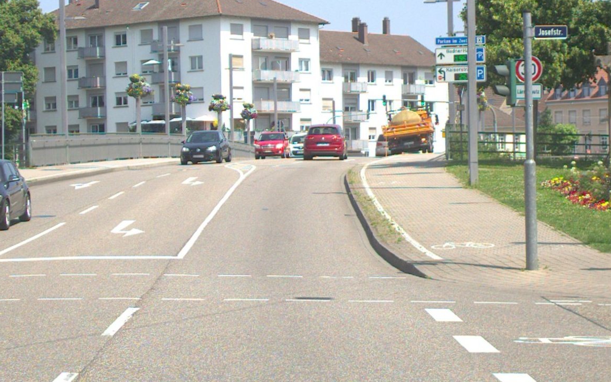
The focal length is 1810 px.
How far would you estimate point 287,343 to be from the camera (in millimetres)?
16213

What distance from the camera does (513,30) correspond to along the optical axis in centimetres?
5812

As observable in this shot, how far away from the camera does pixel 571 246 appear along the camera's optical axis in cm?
2837

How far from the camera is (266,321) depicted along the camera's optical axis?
59.4 ft

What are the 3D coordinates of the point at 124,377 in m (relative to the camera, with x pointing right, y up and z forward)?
(-1.34, -1.38, 13.40)

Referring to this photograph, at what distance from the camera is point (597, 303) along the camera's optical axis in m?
20.7

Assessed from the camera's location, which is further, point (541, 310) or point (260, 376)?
point (541, 310)

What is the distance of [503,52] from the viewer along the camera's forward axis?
53.6 meters

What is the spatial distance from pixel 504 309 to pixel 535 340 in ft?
11.8

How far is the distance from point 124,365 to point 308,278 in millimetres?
10580

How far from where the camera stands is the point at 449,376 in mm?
13433

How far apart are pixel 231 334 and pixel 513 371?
12.1ft

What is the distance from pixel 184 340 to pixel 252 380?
3017 mm

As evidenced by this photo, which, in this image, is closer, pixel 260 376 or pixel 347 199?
pixel 260 376

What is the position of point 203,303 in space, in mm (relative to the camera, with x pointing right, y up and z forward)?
(-1150, -1257, 20390)

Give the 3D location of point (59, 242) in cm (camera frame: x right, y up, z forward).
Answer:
(-442, -92, 3247)

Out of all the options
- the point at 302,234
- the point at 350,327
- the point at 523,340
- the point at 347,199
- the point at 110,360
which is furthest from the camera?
the point at 347,199

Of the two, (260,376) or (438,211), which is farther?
(438,211)

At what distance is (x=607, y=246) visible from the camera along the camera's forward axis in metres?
27.9

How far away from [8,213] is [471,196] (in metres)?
12.2

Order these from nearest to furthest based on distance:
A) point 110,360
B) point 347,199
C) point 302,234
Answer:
point 110,360
point 302,234
point 347,199

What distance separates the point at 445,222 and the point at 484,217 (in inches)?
46.2

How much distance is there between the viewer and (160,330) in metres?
17.2
